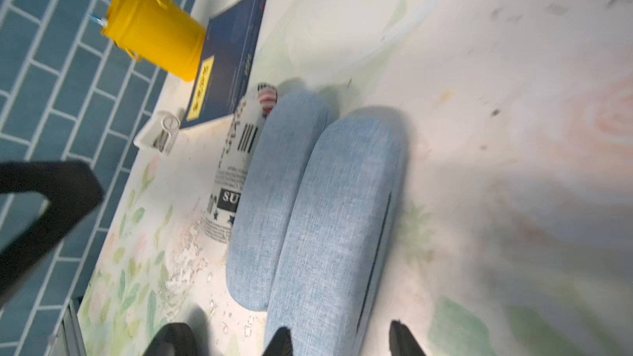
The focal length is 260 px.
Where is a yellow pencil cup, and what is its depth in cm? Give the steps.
Position in the image: (151, 28)
Edge pixels: (141, 57), (175, 4)
Apparent size = √((175 - 141)² + (57 - 4)²) = 63 px
Actual size ≈ 9.1 cm
Distance = focal length × actual size / apparent size = 260 × 9.1 / 63 = 37.6 cm
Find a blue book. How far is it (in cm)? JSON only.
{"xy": [232, 34], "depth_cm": 36.8}
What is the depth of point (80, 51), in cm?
49.2
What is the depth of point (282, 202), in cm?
17.7
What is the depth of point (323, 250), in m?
0.147
